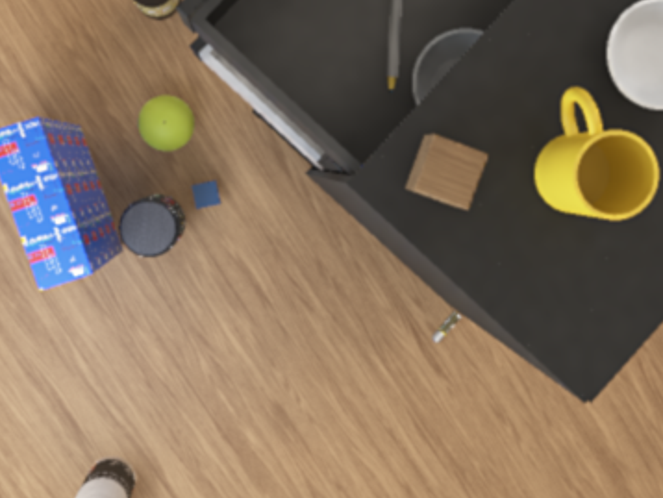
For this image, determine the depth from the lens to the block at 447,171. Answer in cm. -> 81 centimetres
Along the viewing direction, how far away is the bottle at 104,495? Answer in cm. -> 134 centimetres
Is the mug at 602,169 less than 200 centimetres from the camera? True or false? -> true
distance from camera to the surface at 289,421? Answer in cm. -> 149 centimetres
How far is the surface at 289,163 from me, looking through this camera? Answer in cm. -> 146 centimetres
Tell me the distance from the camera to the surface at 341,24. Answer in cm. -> 96 centimetres
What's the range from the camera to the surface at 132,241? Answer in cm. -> 131 centimetres
